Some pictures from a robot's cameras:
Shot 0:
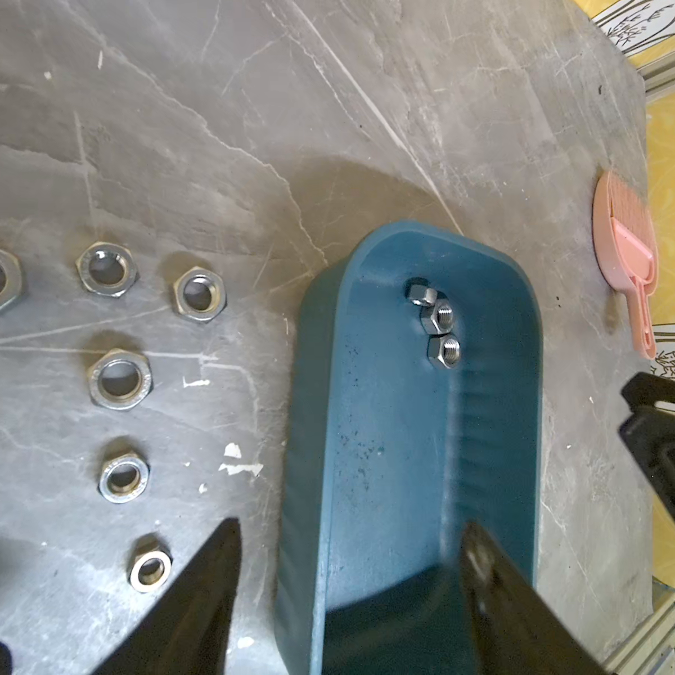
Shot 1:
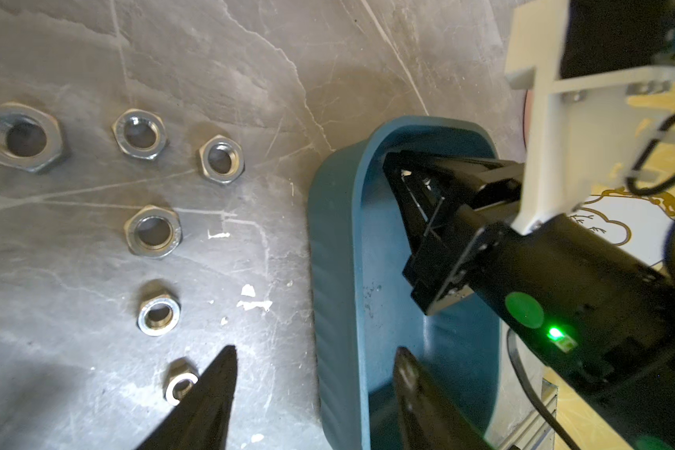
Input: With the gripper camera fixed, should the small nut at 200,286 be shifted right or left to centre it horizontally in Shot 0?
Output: right
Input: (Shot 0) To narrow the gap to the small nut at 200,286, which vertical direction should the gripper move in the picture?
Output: up
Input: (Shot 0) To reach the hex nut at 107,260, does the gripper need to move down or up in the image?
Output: up
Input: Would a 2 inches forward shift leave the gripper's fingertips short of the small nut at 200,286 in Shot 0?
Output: yes
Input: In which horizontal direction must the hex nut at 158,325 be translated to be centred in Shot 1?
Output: right
